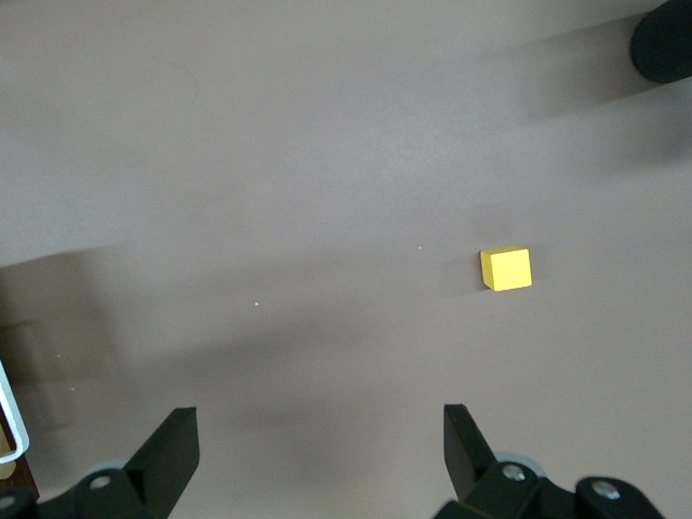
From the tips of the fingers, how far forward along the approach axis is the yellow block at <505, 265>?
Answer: 0.382 m
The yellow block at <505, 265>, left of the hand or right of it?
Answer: right
